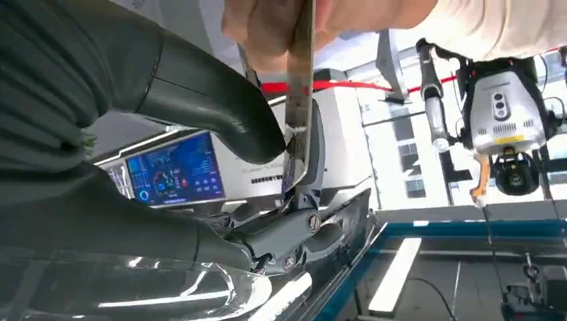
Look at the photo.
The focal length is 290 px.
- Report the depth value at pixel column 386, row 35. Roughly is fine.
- Approximately 3.4 m.
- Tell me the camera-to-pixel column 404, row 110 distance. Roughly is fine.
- Approximately 5.8 m.
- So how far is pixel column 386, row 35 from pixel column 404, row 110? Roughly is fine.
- Approximately 2.7 m.
